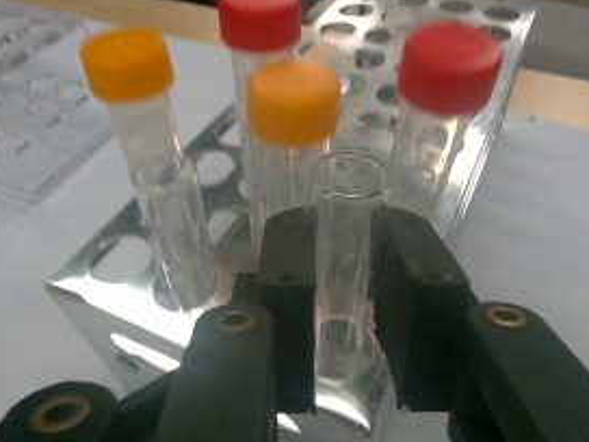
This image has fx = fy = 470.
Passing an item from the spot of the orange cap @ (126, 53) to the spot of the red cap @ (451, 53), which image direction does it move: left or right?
right
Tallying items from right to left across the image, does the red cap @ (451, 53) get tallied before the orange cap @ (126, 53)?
yes
